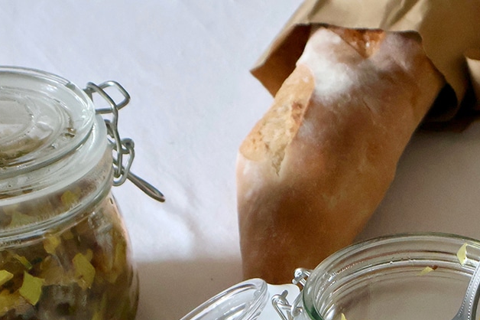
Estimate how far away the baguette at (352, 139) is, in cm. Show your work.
Endpoints: (403, 32), (245, 277)
True size ≈ 13.7 cm
Size in pixels = √((403 - 245)² + (277 - 32)²) = 292 px
Focal length ≈ 2400 px
Distance from the camera = focal length · true size / size in pixels = 2400 · 13.7 / 292 = 112.6 cm
